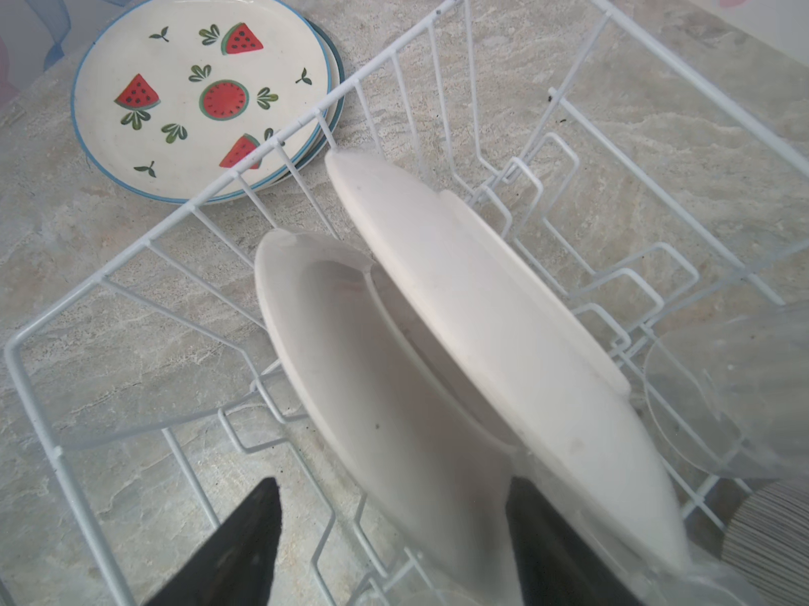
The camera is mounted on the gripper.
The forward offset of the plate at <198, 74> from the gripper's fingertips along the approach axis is 294 millimetres.
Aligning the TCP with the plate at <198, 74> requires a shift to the left.
